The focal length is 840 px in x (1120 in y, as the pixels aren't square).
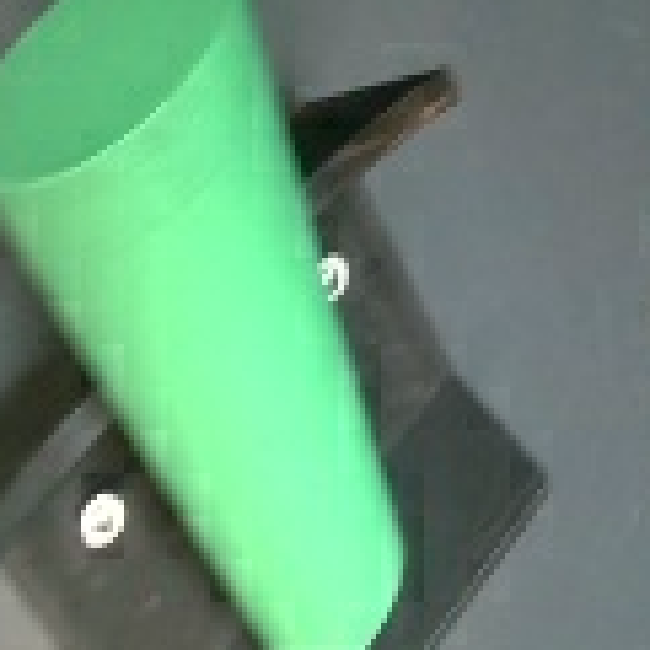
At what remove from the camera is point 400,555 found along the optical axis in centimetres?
23.3

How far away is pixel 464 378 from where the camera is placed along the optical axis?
27.2 centimetres

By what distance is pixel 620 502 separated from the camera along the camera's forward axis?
30.3cm

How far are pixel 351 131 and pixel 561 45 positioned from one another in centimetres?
12.4

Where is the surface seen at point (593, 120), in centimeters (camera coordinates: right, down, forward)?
(9.5, -5.4, 28.6)

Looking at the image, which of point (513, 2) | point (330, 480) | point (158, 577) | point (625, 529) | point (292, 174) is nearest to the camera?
point (292, 174)

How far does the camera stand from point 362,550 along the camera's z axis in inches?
7.96

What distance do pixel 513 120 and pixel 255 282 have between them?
0.525ft

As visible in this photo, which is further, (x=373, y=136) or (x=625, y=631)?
(x=625, y=631)

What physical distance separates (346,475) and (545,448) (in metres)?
0.126

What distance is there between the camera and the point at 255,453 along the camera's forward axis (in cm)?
15.8

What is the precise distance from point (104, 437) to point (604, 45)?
0.192 metres

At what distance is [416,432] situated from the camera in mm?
257

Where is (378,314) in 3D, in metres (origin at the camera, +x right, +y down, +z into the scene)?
(0.017, -0.003, 0.251)

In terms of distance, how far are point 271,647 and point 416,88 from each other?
0.362 feet

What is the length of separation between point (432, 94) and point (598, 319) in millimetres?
143

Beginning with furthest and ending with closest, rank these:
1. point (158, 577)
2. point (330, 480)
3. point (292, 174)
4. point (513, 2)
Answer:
point (513, 2) > point (158, 577) > point (330, 480) > point (292, 174)

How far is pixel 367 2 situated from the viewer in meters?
0.249

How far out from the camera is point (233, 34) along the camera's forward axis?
0.393 ft

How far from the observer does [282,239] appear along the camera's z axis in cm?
14.1

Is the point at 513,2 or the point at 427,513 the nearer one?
the point at 427,513

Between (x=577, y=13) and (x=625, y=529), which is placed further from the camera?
(x=625, y=529)

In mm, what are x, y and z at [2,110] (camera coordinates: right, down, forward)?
(-43, -22, 120)
